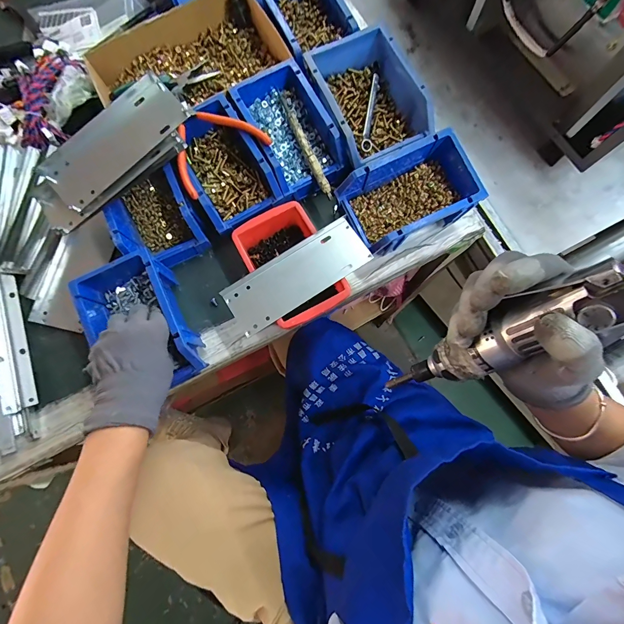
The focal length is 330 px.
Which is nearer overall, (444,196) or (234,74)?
(444,196)

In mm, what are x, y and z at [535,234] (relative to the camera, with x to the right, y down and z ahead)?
(332, -115, 487)

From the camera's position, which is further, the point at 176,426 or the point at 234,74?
the point at 176,426

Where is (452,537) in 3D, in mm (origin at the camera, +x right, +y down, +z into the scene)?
(109, 175, 253)

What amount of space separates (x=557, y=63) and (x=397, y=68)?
254 millimetres

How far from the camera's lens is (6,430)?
41.3 cm

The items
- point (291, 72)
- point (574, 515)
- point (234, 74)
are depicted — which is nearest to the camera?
point (574, 515)

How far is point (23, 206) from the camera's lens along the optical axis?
45.8 centimetres

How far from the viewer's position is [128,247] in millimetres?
409

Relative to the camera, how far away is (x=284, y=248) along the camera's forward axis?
0.448 m

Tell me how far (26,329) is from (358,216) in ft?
1.549

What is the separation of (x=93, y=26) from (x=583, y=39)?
0.750m

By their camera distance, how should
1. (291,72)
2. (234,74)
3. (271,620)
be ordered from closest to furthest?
(271,620), (291,72), (234,74)

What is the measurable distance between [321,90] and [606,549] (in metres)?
0.513

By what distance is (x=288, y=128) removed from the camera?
1.532 feet

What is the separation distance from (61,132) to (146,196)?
16.3 cm

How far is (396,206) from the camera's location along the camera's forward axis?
0.451 m

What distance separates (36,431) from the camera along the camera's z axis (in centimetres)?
41.7

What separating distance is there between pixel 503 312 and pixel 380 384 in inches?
12.92

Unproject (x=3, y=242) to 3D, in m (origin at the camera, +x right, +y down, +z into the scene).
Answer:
(-0.421, -0.095, 0.447)

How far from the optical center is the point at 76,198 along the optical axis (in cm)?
38.7

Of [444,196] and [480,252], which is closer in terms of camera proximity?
[444,196]

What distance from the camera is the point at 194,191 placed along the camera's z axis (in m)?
0.400
